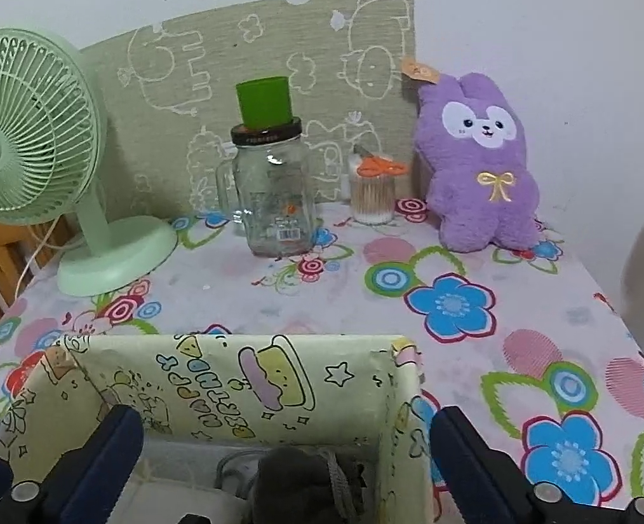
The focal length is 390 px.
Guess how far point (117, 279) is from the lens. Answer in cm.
40.8 cm
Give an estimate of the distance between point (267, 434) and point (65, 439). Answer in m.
0.118 m
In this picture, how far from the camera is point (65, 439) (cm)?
16.8 cm
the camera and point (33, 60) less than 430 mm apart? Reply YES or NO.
YES
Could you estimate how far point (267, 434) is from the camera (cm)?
20.1 cm
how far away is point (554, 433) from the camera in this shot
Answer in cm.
21.5 cm
